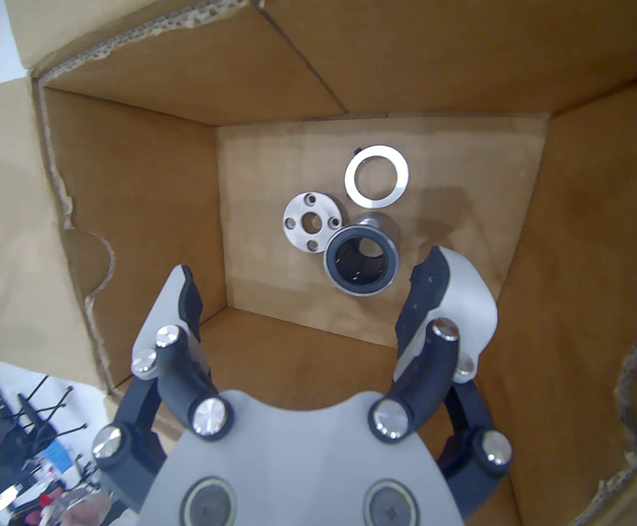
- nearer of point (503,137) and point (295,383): point (503,137)
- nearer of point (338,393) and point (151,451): point (151,451)
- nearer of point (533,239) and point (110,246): point (533,239)
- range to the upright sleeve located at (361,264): 0.184 meters
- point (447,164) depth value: 0.179 meters
